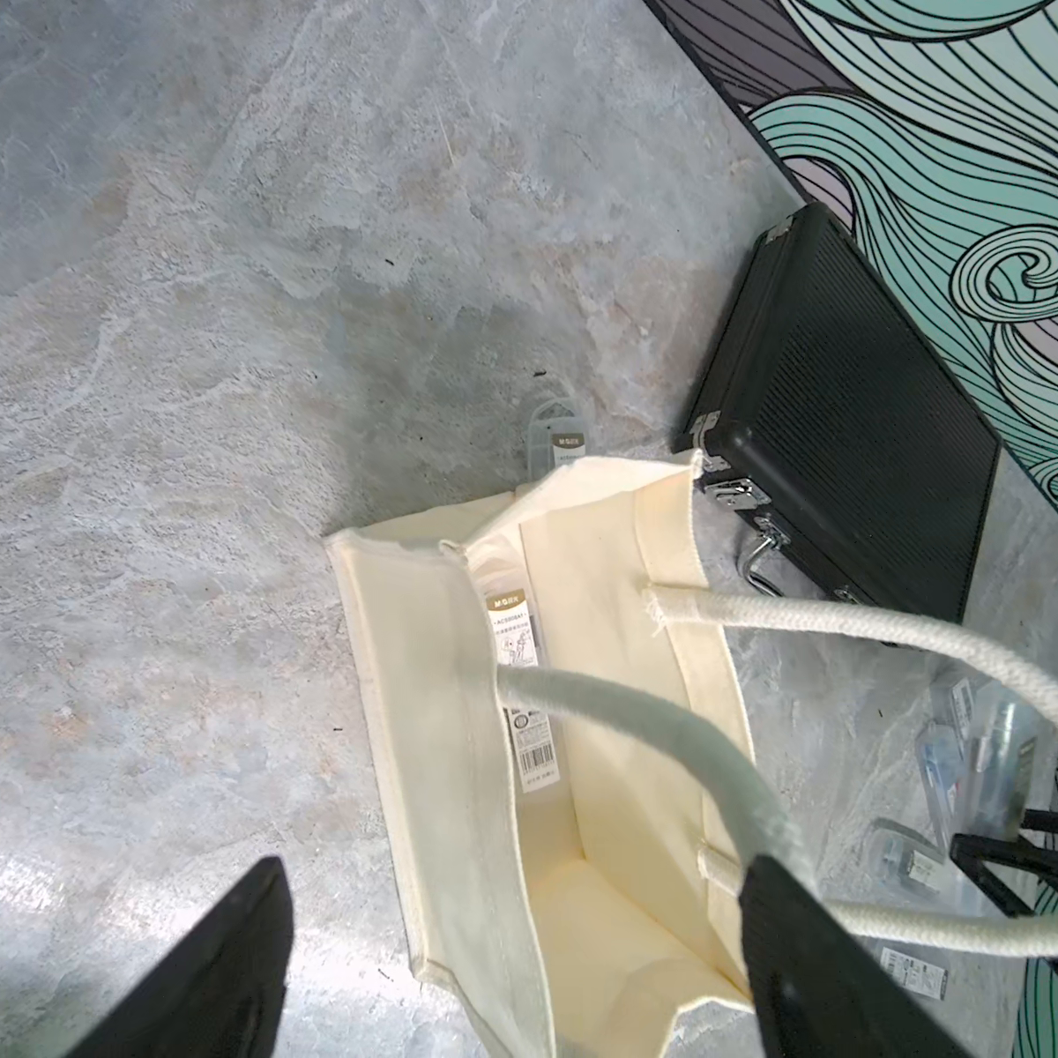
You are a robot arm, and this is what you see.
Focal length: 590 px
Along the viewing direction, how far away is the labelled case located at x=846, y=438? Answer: Somewhere near 44.8 centimeters.
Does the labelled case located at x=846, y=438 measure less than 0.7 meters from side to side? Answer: Yes
